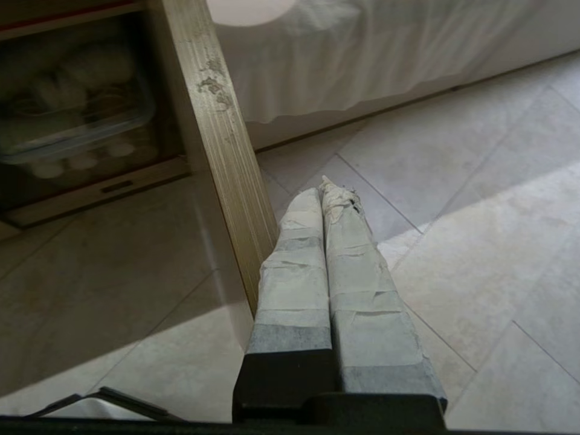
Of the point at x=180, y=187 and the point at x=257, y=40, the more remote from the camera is the point at x=180, y=187.
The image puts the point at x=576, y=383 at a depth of 99 centimetres.
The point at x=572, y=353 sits 102 centimetres from the camera.
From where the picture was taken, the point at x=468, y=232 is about 113 centimetres away.
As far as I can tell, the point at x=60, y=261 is 96 centimetres from the camera.
